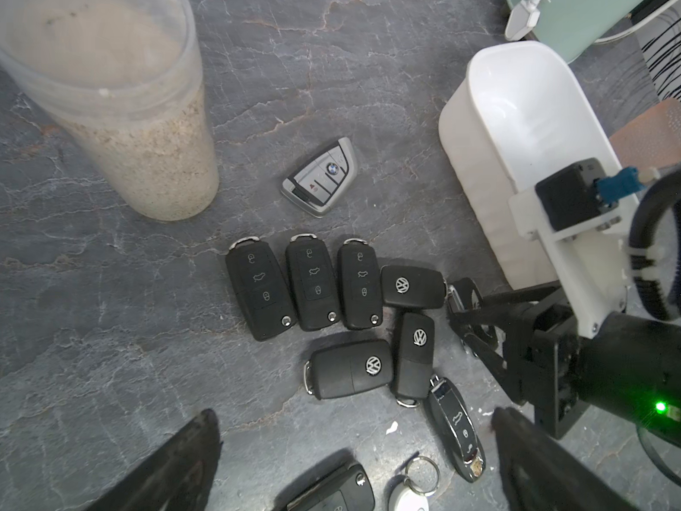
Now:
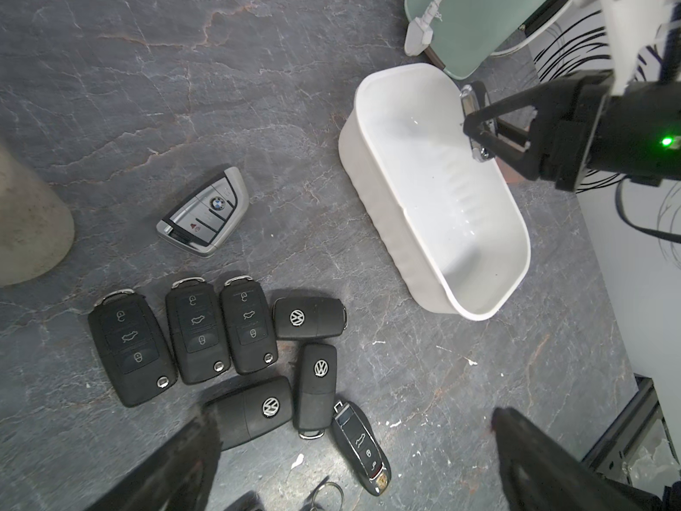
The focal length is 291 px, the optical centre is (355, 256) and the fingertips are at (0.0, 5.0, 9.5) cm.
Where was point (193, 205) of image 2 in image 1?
[312, 168]
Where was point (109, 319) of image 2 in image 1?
[242, 260]
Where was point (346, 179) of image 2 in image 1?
[444, 158]
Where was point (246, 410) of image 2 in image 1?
[352, 364]
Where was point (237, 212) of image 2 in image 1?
[348, 178]
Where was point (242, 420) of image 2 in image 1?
[348, 372]
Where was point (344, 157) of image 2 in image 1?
[444, 135]
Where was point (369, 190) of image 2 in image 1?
[472, 166]
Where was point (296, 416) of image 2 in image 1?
[394, 380]
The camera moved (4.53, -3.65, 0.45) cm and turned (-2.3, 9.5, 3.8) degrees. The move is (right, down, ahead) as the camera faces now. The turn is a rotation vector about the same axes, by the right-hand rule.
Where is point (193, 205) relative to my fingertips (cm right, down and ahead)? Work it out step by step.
Same point in image 1: (312, 168)
Lens distortion: small
Without the rotation = (312, 168) rotated by (2.3, -9.5, -3.8) degrees = (253, 156)
Disparity in x = 253 - 193 = 60 px
Pixels from centre = 253 - 355 = -102 px
Depth = (focal length · move right - pixels from centre · move ahead) / disparity = (291 · 4.53 - (-102) · 0.45) / 60 = (1318.23 - (-45.9)) / 60 = 1364.13 / 60 = 22.7 cm
Right of the camera ≈ -12.7 cm
Down from the camera ≈ -3.8 cm
Offset = (right, down, depth) - fingertips = (-12.7, -3.8, 22.7) - (0.0, 5.0, 9.5) = (-12.7, -8.8, 13.2) cm
Between the fingers? no
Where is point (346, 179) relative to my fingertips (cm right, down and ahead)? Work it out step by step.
Same point in image 1: (444, 158)
Lens distortion: small
Without the rotation = (444, 158) rotated by (2.3, -9.5, -3.8) degrees = (387, 144)
Disparity in x = 387 - 346 = 41 px
Pixels from centre = 387 - 355 = 32 px
Depth = (focal length · move right - pixels from centre · move ahead) / disparity = (291 · 4.53 - 32 · 0.45) / 41 = (1318.23 - 14.4) / 41 = 1303.83 / 41 = 31.8 cm
Right of the camera ≈ -1.0 cm
Down from the camera ≈ -8.0 cm
Offset = (right, down, depth) - fingertips = (-1.0, -8.0, 31.8) - (0.0, 5.0, 9.5) = (-1.0, -13.0, 22.3) cm
Between the fingers? no
